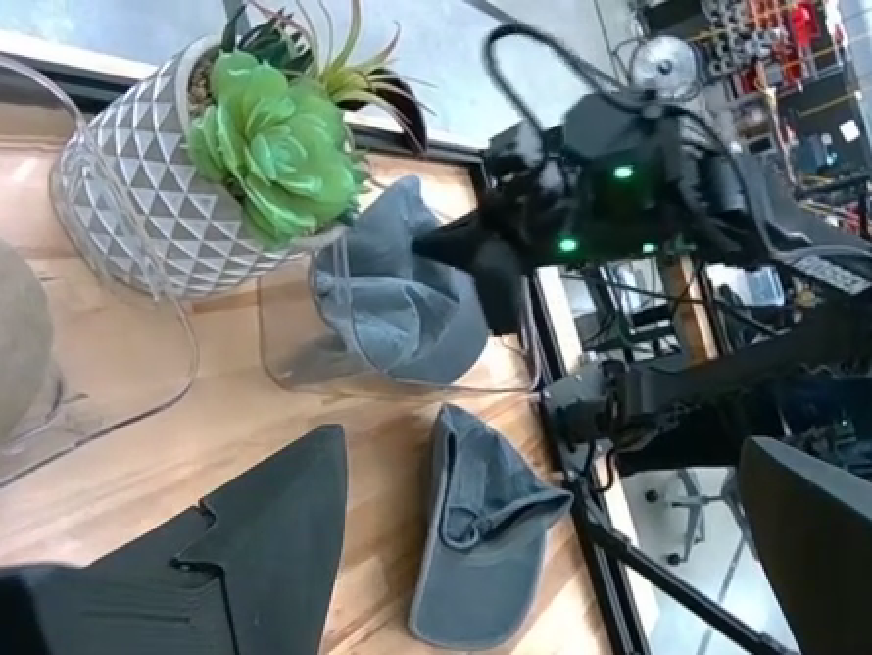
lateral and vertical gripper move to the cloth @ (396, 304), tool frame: Left: 11.1 cm, then down: 7.7 cm.
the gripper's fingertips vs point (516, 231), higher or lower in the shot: Lower.
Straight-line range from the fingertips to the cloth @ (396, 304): 41.6 cm.
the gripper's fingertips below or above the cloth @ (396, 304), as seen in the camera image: Below.
